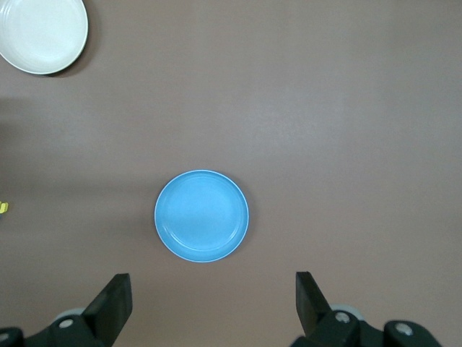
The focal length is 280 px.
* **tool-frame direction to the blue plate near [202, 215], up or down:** down
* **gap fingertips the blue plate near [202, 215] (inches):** 17
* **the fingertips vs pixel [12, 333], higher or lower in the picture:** higher
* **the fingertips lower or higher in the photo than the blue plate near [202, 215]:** lower
